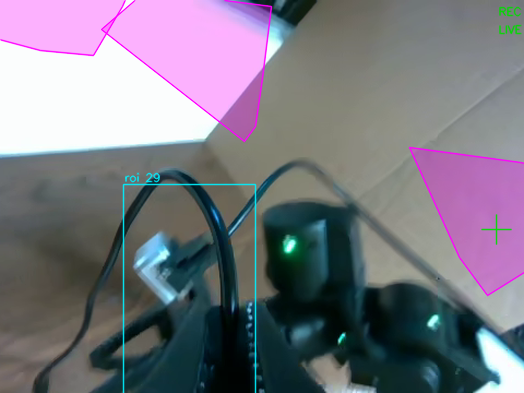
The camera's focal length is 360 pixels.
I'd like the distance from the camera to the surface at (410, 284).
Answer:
Estimated at 298 mm.
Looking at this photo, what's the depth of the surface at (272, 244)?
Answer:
The depth is 256 mm.
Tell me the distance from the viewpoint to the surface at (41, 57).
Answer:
Around 472 mm.
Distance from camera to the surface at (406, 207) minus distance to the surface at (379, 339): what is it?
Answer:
582 mm farther.
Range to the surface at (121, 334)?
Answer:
Looks like 285 mm.
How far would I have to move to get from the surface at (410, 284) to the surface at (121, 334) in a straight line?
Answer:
~240 mm
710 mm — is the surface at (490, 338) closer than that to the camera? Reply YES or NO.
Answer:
YES
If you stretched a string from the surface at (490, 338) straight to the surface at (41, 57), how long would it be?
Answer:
Roughly 604 mm.
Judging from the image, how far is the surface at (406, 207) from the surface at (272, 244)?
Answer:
Around 662 mm, point to point.
